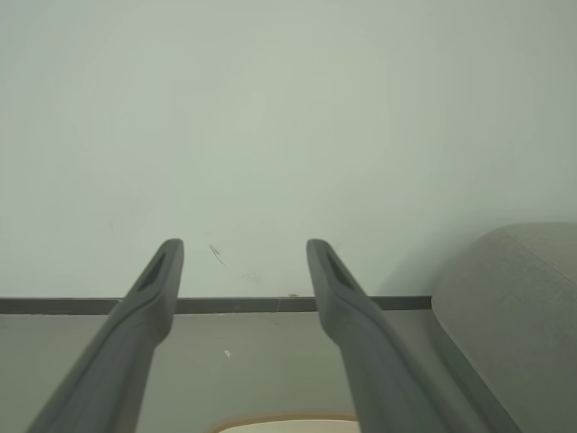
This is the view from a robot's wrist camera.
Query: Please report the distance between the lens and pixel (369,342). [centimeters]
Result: 7.4 centimeters
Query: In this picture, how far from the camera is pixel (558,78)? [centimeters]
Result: 56.7 centimeters
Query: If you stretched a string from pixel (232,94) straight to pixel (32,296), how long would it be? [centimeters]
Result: 56.3 centimeters
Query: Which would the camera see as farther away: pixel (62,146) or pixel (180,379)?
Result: Pixel (180,379)
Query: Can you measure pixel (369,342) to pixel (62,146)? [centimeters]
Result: 53.6 centimeters
